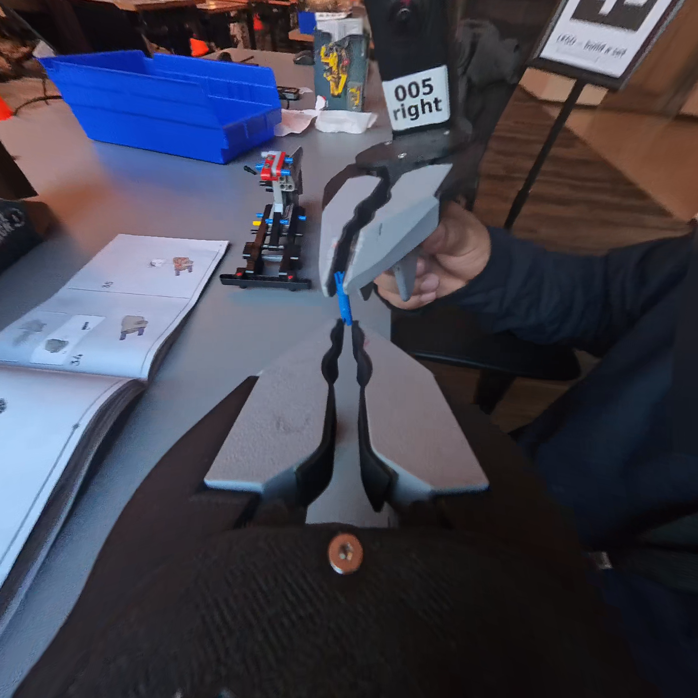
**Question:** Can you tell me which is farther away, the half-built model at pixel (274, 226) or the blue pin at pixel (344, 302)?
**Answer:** The half-built model

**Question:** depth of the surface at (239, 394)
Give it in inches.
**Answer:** 3 inches

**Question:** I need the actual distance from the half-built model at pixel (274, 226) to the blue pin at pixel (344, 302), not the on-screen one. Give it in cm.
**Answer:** 23 centimetres

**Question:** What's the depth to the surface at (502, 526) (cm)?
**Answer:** 6 centimetres

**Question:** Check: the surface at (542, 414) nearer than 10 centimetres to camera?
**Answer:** No

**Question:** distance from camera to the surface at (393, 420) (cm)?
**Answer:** 8 centimetres

